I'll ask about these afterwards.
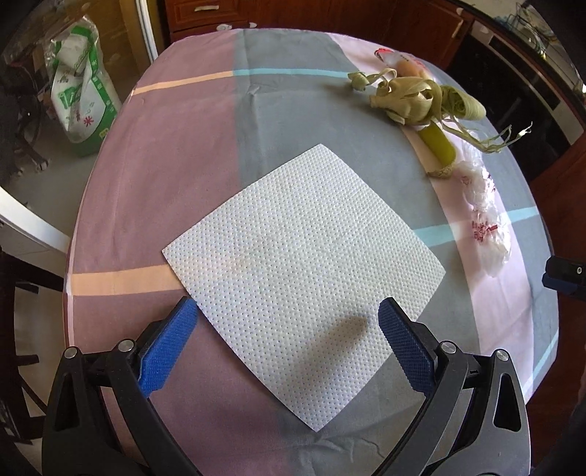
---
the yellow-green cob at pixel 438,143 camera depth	16.9 cm
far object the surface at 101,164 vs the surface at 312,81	the surface at 312,81
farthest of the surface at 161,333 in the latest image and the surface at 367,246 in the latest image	the surface at 367,246 in the latest image
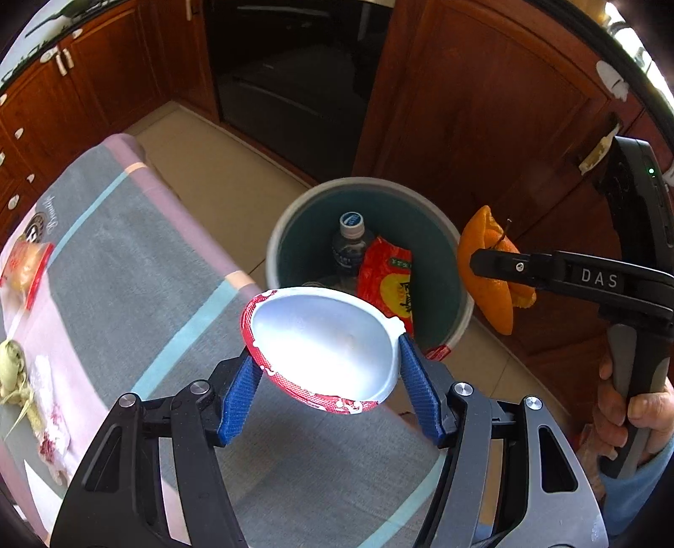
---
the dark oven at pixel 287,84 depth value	48.8 cm
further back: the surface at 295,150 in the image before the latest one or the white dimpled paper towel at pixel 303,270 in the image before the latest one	the surface at 295,150 in the image before the latest one
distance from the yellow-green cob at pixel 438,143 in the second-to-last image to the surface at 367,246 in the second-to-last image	14.3 cm
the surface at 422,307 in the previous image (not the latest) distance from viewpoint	12.3 cm
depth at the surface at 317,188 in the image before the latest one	14.5 cm
